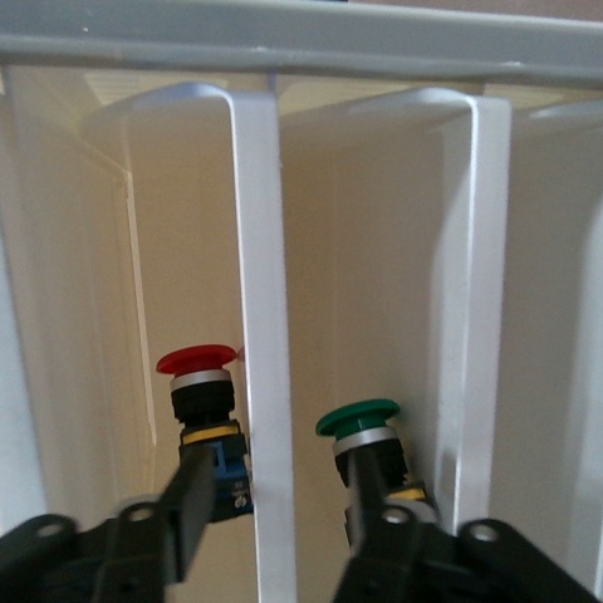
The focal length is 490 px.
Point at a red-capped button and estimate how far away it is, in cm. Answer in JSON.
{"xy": [195, 358], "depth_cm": 20.8}
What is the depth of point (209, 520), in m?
0.172
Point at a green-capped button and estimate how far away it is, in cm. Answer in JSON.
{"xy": [362, 415], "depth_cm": 20.4}
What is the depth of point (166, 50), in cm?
11.0
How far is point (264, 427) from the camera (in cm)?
13.5
